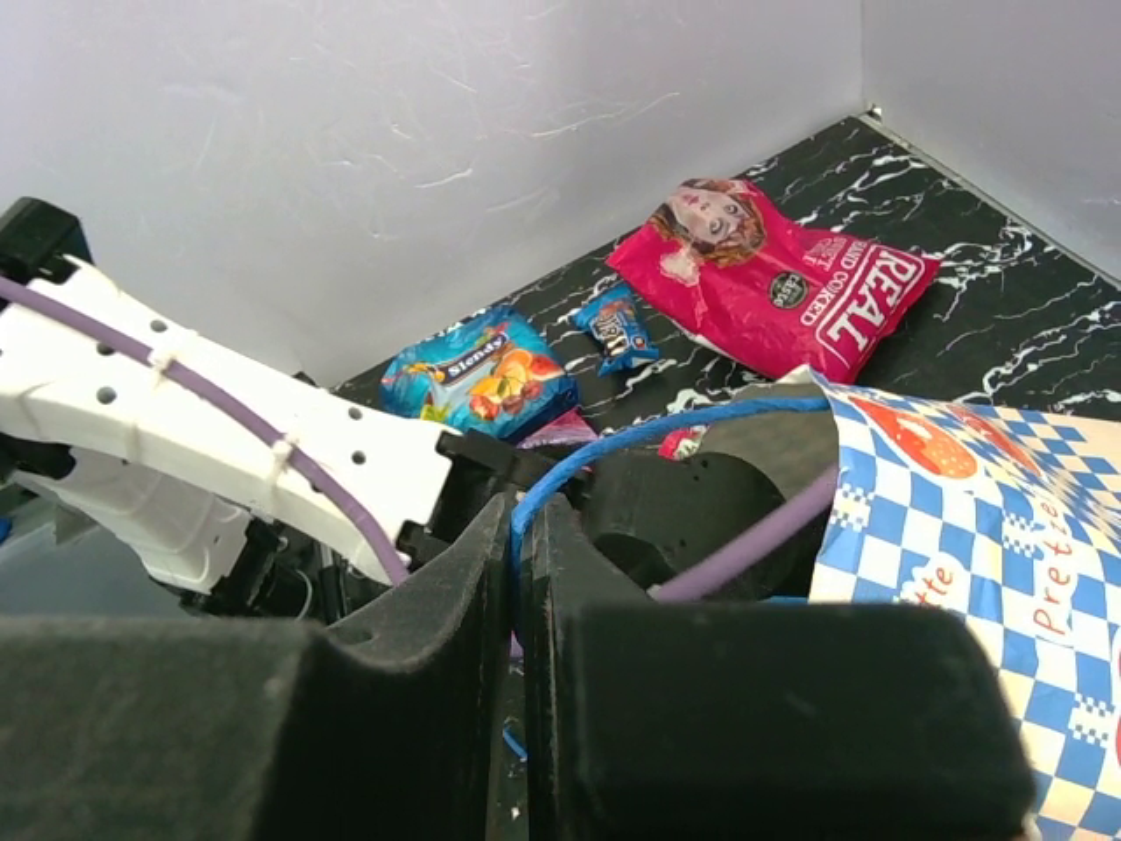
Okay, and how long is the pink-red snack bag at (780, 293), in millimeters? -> 226 millimeters or so.
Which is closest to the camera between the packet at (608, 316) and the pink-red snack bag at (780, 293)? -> The pink-red snack bag is the nearer one.
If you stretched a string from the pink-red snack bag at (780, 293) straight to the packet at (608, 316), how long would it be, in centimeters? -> I'd say 17.5 centimeters.
